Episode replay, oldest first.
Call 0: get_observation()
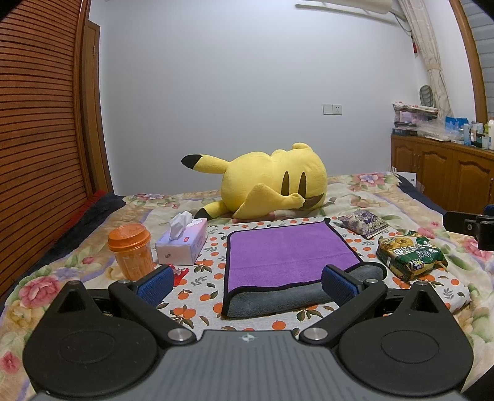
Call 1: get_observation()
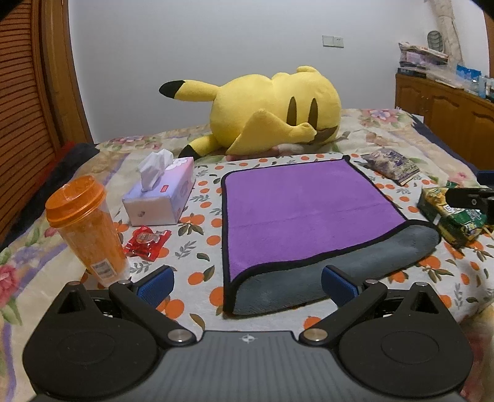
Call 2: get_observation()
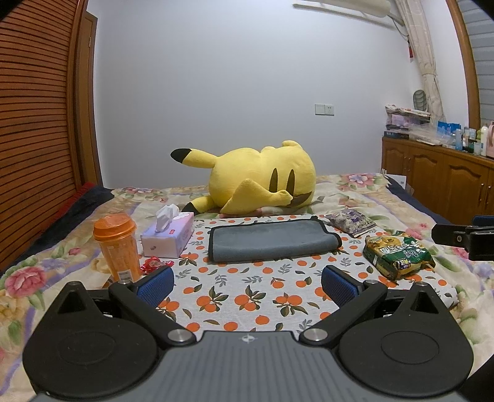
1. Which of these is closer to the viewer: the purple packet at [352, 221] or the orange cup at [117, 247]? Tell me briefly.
The orange cup is closer to the camera.
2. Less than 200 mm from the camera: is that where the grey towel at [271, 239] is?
no
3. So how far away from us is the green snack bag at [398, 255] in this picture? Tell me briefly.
About 395 mm.
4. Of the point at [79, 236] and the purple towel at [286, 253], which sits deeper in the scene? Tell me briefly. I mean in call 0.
The point at [79, 236], by depth.
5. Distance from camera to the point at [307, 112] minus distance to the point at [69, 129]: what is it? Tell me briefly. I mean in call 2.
By about 1005 mm.
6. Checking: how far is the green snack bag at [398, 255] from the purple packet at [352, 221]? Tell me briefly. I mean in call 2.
Best guess: 211 mm.
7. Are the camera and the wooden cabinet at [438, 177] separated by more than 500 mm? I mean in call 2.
yes
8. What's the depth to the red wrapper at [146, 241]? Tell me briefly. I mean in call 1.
Its depth is about 312 mm.
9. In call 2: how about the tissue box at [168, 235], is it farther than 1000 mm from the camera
no
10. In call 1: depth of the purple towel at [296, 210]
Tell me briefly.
About 361 mm.
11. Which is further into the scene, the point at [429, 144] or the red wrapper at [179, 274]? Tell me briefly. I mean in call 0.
The point at [429, 144] is farther.
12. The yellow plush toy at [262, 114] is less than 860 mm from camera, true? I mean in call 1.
yes
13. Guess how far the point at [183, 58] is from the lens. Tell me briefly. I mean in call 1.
Close to 1290 mm.
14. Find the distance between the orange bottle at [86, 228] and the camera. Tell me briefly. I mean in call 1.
It's 205 mm away.
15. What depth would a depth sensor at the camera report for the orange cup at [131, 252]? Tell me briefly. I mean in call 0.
The depth is 346 mm.
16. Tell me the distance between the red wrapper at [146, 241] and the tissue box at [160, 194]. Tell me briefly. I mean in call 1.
Straight line: 76 mm.
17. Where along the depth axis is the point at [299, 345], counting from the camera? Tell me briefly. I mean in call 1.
The point at [299, 345] sits about 56 mm away.
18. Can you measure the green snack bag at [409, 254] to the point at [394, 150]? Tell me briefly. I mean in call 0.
Just about 1802 mm.
